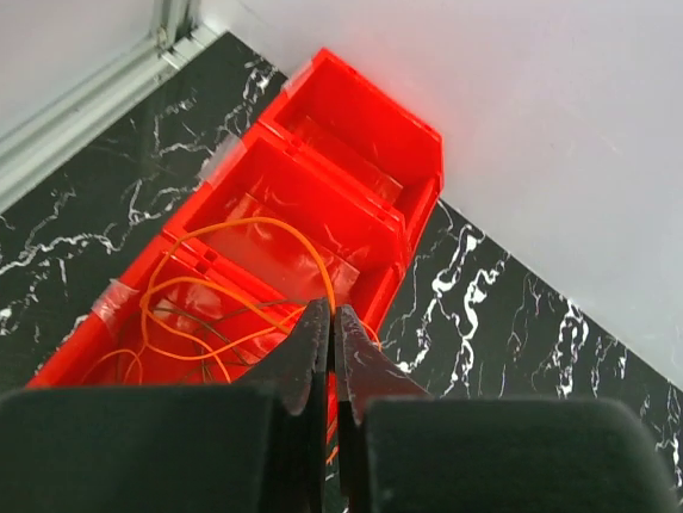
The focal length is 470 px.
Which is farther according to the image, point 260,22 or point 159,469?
point 260,22

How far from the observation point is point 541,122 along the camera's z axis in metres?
0.400

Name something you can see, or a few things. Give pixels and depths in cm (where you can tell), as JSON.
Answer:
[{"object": "red bins", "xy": [376, 121], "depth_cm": 45.4}, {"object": "thin orange cable", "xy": [281, 226]}]

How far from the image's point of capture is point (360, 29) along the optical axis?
41.3 cm

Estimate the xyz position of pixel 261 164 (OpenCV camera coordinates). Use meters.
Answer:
(-0.065, -0.075, 0.378)

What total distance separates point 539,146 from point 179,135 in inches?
12.78

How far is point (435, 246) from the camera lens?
49.6 centimetres

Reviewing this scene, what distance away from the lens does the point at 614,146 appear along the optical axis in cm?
38.5

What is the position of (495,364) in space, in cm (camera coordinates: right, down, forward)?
(15.6, 10.9, 47.0)

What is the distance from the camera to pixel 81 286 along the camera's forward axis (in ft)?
1.100

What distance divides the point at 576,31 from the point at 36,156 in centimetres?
43.1

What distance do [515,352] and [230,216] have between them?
0.322 m

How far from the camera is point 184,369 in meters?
0.342

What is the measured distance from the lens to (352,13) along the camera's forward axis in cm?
40.5

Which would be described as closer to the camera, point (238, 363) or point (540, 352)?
point (238, 363)

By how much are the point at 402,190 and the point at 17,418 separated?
0.480 meters

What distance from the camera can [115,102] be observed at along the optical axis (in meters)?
0.421

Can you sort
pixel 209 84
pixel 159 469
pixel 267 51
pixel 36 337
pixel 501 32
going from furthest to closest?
pixel 267 51 → pixel 209 84 → pixel 501 32 → pixel 36 337 → pixel 159 469
